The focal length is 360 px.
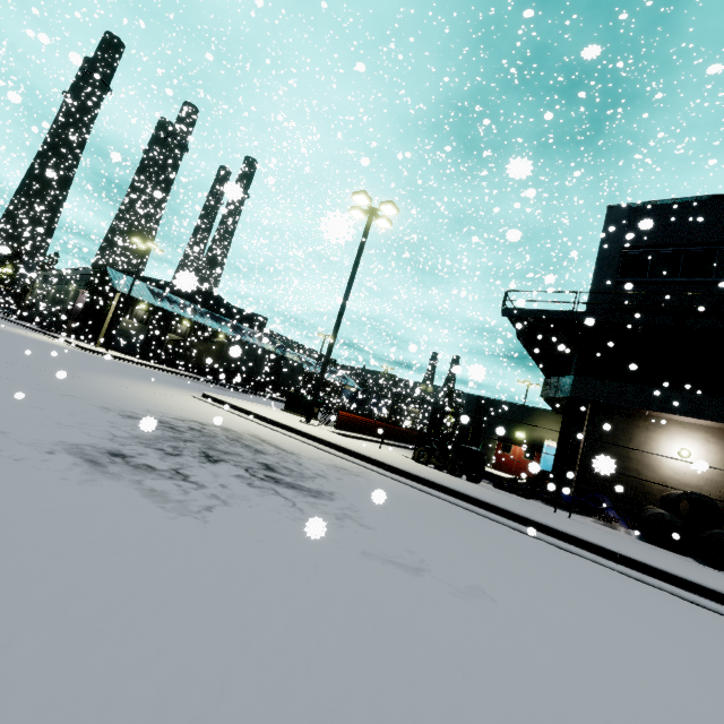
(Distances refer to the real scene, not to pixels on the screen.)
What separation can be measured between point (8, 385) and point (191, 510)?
5969mm

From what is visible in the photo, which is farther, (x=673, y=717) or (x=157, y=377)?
(x=157, y=377)

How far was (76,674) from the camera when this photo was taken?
146 cm

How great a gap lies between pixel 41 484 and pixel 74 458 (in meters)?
0.89

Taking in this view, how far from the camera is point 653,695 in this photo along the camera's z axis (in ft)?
8.45

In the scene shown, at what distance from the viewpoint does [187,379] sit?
2823 cm

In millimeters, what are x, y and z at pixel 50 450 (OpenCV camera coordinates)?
(-3329, 949, 3867)

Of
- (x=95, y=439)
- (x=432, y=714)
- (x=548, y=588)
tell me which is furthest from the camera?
(x=95, y=439)

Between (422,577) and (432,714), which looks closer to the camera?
(432,714)

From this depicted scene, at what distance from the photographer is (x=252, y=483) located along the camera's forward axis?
4.91m

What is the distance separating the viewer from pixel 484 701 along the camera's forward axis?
78.2 inches

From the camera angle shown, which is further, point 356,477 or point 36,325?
point 36,325

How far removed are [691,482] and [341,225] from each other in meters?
19.2

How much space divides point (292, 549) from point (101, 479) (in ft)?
6.57

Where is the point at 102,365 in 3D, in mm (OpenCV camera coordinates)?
(-12416, 189, 17312)

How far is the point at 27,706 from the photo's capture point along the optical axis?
1.29 metres

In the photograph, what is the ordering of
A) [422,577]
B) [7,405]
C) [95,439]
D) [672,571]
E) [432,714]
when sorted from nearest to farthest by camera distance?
[432,714]
[422,577]
[95,439]
[7,405]
[672,571]

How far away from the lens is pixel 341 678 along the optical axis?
6.07ft

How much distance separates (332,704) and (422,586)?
5.73 feet

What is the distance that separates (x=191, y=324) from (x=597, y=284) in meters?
42.2

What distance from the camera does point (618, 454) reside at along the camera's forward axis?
15938 mm

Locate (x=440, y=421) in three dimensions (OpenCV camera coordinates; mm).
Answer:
(3053, 2306, 14055)

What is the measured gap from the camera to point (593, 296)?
1806cm
